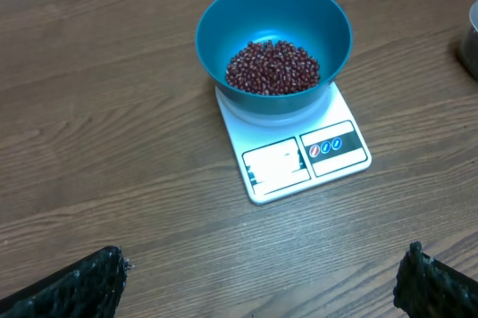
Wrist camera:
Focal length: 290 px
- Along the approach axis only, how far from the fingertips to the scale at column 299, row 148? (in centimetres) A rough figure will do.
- 25cm
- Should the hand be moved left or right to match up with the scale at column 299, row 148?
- Right
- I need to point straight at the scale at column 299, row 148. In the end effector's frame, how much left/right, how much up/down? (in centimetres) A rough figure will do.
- Right 4cm; down 7cm
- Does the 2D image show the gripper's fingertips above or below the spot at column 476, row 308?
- Above
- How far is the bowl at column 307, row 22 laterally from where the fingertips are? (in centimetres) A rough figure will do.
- Right 5cm
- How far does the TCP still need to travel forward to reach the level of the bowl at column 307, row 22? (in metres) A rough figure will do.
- 0.33m
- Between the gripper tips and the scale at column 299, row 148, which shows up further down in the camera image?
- The gripper tips
